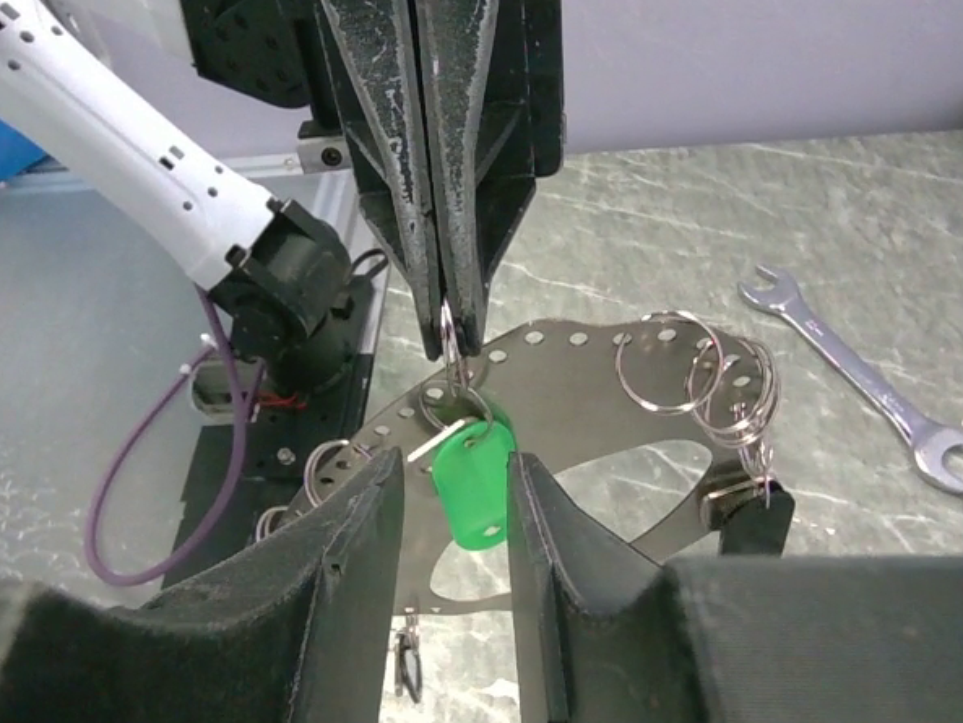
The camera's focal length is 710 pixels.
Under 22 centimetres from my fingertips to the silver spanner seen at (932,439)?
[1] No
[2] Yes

1

